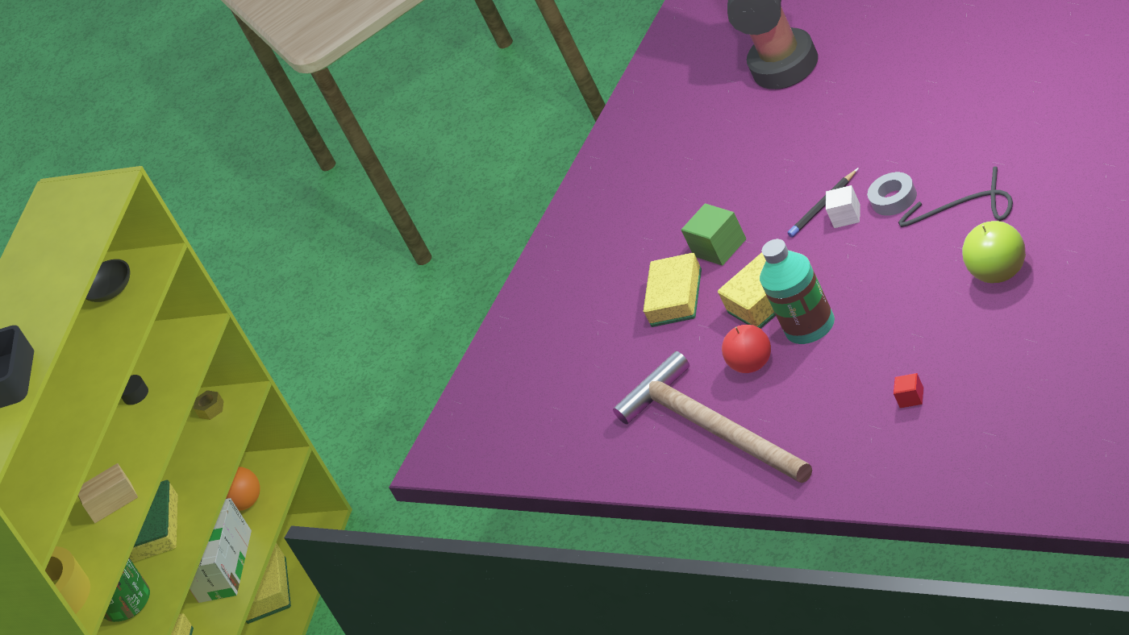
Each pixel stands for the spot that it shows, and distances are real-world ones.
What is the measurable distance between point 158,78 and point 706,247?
2244 millimetres

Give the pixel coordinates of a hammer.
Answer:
[706,417]

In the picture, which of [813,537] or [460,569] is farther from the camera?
[813,537]

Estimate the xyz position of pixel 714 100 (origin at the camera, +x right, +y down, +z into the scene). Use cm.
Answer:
(20.3, -29.5, 484.4)

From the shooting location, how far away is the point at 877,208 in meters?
4.54

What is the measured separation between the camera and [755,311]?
4456 millimetres

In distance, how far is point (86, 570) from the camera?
16.201 ft

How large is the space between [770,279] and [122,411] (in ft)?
3.97

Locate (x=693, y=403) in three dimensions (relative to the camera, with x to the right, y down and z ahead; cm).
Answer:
(15.8, 10.5, 438.4)

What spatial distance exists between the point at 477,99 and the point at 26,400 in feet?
5.20

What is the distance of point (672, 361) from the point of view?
4.45m

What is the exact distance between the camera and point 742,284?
448.4cm

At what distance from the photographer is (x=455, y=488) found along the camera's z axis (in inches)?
176.24

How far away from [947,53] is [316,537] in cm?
108.7

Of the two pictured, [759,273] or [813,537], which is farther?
[813,537]

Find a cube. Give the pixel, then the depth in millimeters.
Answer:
[714,234], 4561 millimeters

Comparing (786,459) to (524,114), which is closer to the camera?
(786,459)

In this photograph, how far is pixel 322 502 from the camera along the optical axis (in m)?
5.51

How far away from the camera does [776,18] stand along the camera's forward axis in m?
4.73
